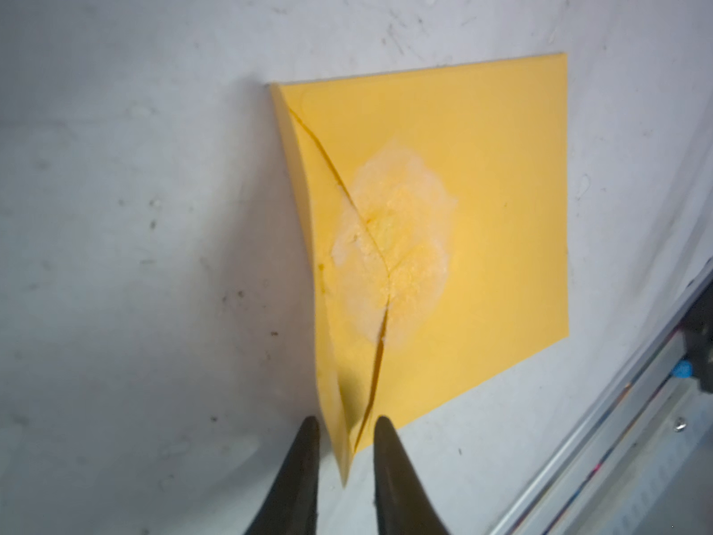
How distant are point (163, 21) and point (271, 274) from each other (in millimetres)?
58

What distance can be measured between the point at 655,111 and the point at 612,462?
191 millimetres

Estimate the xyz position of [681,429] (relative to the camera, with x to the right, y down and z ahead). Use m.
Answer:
(0.227, 0.106, 0.216)

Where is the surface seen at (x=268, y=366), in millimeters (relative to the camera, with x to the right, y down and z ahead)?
(-26, 27, 88)

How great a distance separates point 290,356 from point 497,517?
5.65 inches

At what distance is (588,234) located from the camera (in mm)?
137

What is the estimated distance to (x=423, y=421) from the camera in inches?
4.65

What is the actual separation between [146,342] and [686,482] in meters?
0.382

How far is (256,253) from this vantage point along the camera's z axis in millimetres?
81

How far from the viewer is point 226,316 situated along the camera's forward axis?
3.18 inches

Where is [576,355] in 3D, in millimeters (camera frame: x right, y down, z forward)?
(109, 41, 152)

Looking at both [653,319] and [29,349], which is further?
[653,319]

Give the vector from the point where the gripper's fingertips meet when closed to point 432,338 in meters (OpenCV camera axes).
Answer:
(0.029, -0.025, 0.013)

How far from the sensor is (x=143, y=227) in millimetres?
69

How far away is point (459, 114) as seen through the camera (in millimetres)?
96

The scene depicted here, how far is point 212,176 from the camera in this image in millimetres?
73

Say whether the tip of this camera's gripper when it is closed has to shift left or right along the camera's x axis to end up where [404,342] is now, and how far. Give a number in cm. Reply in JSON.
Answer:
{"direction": "right", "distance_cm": 1.8}

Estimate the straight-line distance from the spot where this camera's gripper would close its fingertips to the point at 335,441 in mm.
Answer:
7

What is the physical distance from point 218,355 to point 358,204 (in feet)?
0.182

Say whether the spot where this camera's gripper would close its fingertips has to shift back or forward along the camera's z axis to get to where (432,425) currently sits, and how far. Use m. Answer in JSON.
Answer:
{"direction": "forward", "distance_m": 0.025}

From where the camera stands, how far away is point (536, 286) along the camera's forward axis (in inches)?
5.02

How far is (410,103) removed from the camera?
8.8cm

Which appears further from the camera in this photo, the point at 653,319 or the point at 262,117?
the point at 653,319

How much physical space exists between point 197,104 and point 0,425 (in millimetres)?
81

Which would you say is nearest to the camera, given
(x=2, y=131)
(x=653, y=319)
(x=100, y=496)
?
(x=2, y=131)

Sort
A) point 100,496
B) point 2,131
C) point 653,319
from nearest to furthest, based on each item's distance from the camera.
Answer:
point 2,131
point 100,496
point 653,319
